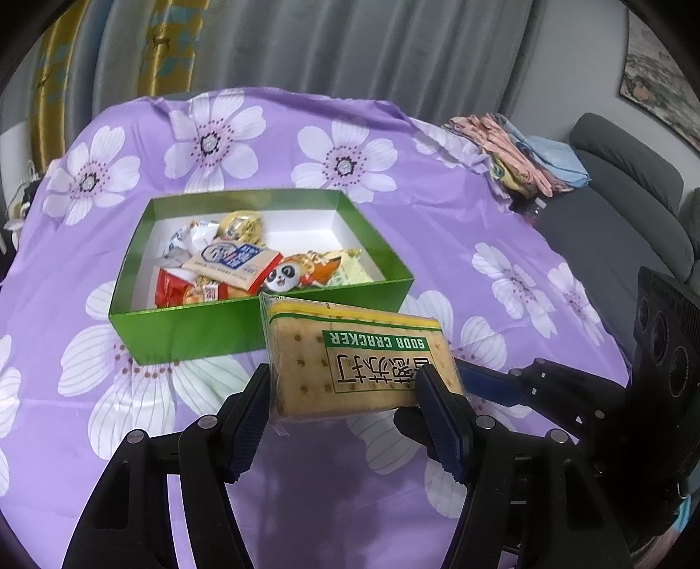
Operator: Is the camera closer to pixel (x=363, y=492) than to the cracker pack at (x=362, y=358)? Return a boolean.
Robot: false
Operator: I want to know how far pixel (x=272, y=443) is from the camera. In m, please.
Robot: Estimated at 0.179 m.
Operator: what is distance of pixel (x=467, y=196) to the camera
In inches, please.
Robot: Roughly 24.1 in from the viewpoint.
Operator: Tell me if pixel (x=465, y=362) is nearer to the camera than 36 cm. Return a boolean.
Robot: true
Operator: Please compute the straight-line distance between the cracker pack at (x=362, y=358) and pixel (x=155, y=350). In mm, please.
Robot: It's about 184 mm.
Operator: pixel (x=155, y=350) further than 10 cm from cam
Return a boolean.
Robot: true
